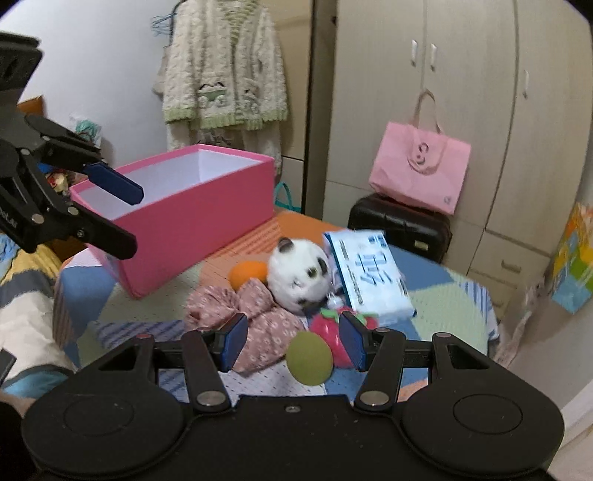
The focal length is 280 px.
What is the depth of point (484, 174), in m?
0.79
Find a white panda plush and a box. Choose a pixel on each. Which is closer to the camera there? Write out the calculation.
White panda plush: at (299, 283), depth ≈ 27.1 cm
Box: at (206, 196), depth ≈ 33.6 cm
Compare the depths: 27.1 < 33.6
Closer to the camera: white panda plush
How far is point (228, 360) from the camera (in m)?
0.10
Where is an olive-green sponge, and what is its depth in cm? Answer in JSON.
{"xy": [310, 361], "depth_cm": 21.4}
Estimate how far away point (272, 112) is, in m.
1.09
